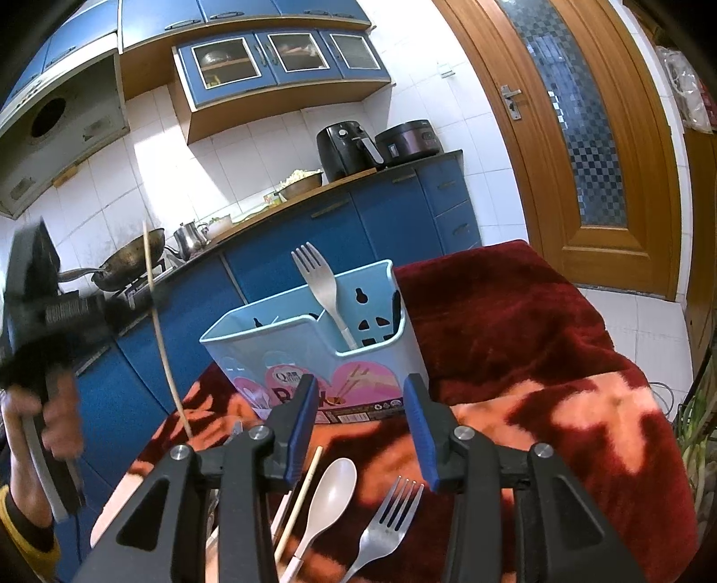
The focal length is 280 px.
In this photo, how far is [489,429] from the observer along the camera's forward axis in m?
0.16

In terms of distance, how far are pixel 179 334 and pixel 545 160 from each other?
1529 millimetres

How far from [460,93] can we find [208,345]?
147.0 cm

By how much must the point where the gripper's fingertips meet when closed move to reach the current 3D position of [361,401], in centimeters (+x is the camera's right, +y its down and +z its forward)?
(0.1, 3.5, 8.1)

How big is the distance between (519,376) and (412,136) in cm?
127.2

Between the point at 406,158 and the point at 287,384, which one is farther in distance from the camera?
the point at 406,158

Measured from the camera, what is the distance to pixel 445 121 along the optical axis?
3.718 feet

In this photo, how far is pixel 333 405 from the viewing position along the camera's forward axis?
8.56 inches

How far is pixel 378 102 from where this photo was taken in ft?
4.28

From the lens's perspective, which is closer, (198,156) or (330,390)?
(330,390)

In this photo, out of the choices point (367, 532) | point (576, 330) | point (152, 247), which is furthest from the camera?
point (152, 247)

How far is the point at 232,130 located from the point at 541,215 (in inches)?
60.52

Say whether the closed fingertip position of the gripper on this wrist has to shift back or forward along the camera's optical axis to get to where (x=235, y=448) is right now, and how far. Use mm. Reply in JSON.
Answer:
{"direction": "back", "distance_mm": 61}

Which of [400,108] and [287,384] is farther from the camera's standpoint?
[400,108]

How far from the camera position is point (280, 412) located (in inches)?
3.56

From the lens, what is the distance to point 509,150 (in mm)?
987

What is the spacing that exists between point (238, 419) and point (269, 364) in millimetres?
123

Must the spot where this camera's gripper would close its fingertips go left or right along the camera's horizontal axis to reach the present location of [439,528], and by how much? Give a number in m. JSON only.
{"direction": "right", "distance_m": 0.044}

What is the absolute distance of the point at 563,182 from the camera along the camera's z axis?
881 millimetres

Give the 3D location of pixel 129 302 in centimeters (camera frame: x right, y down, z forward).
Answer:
(-17.1, -0.7, 15.1)

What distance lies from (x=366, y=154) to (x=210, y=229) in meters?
0.70

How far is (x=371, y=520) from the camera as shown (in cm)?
13.2

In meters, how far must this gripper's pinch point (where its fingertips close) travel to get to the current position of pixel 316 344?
0.07

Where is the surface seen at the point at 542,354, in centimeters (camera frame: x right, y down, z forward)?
(16.1, 3.8, 20.1)

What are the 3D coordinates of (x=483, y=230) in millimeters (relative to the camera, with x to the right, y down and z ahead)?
(691, -448, 1376)

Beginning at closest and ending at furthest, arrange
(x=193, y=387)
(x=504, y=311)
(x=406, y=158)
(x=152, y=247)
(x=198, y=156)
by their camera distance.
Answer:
(x=504, y=311)
(x=193, y=387)
(x=152, y=247)
(x=198, y=156)
(x=406, y=158)

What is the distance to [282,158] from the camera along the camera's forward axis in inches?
46.33
